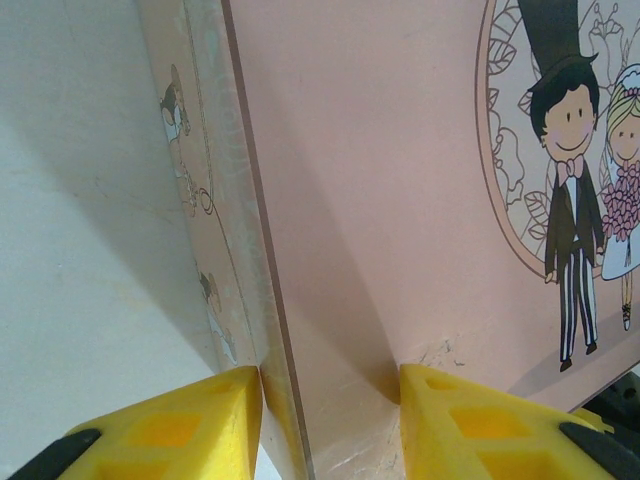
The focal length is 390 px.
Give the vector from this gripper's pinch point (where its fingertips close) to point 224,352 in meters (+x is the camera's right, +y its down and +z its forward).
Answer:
(-0.037, 0.006, 0.050)

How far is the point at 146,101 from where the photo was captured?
13.7cm

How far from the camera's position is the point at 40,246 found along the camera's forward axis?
0.418 ft

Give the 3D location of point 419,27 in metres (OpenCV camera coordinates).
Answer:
(0.019, -0.042, 0.077)

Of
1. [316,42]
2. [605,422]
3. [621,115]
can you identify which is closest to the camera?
[316,42]

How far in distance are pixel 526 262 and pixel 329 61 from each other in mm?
73

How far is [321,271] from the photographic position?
0.07m

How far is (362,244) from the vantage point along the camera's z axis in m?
0.08

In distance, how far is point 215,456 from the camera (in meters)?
0.06

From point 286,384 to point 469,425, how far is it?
0.113 ft

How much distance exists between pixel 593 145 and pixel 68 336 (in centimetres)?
17.7

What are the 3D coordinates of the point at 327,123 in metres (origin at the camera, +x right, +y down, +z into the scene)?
(0.001, -0.021, 0.071)

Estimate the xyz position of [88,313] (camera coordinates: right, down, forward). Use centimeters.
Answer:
(-8.1, 2.6, 13.6)

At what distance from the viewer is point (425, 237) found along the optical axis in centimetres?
8.6

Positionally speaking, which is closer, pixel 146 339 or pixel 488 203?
pixel 488 203

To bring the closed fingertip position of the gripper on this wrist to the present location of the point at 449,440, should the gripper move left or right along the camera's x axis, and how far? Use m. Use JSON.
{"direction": "right", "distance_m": 0.018}

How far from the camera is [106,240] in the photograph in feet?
0.45

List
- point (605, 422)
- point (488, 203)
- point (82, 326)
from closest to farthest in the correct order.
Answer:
point (488, 203), point (82, 326), point (605, 422)

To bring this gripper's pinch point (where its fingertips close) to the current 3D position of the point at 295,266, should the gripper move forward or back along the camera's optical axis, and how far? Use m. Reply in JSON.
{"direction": "back", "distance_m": 0.021}

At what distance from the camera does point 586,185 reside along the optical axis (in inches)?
4.38

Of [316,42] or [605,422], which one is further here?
[605,422]

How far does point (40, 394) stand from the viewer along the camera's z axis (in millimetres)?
133

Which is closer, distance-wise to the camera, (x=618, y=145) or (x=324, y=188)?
(x=324, y=188)

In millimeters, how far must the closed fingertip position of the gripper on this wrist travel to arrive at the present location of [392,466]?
25

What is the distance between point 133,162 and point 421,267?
107 mm

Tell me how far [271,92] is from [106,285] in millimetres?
107

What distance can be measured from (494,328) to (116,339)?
0.415 ft
